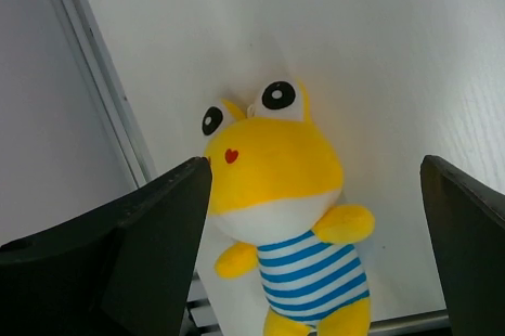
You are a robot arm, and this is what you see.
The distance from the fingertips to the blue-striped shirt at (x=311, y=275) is 7 in.
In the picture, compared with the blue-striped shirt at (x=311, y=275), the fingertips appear higher.
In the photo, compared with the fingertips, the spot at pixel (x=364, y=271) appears lower.
